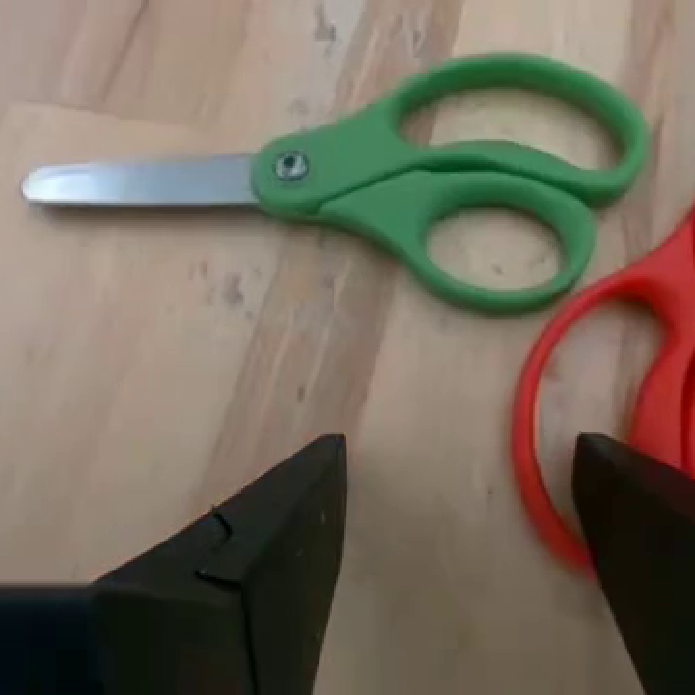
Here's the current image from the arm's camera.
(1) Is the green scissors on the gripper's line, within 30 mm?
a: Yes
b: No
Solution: b
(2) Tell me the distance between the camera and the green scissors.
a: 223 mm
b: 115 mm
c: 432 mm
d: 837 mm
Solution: b
